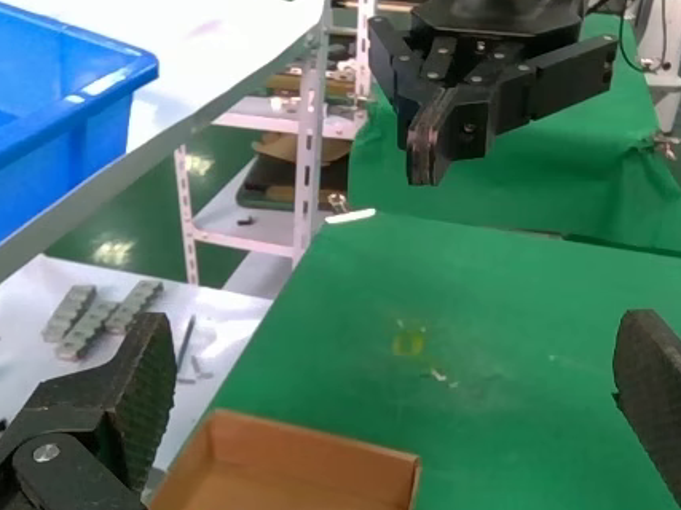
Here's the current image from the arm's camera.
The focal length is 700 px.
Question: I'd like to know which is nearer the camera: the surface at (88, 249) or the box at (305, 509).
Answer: The box at (305, 509).

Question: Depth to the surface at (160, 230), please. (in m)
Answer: 2.386 m.

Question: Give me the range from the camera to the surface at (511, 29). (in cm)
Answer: 31.9 cm.

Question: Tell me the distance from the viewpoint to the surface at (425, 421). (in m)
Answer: 0.651 m.

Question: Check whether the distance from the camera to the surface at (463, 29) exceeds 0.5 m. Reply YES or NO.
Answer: NO.

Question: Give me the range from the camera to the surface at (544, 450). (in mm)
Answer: 628 mm.

